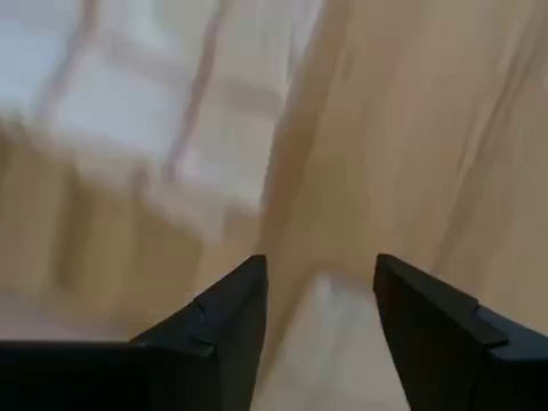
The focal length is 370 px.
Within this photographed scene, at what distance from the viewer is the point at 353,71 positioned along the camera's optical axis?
0.679 ft

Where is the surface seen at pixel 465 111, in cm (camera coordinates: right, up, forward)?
(11.1, 5.5, 21.2)

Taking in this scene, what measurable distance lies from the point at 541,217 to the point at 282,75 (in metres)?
0.179

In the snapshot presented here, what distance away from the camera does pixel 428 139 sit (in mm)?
214

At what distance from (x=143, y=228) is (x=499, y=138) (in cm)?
21.6

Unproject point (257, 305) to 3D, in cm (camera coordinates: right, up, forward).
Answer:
(-0.4, -2.3, 8.6)

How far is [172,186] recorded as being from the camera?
0.698 ft

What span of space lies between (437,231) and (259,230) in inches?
4.25

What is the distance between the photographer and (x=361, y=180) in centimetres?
21.6

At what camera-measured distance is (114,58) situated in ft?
0.659

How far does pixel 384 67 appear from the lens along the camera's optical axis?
0.680 feet

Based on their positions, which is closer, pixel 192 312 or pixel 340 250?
pixel 192 312

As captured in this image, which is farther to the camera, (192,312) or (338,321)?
(338,321)

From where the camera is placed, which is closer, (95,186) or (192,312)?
(192,312)

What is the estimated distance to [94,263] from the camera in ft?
0.714

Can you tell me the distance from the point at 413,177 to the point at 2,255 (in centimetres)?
24.5

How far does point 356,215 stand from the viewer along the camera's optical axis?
8.64 inches

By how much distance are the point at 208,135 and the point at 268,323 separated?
0.390 feet

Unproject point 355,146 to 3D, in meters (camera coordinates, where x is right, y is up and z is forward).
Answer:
(0.047, 0.034, 0.213)

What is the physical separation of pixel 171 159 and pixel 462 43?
17.7cm

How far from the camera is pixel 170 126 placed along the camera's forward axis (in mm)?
207
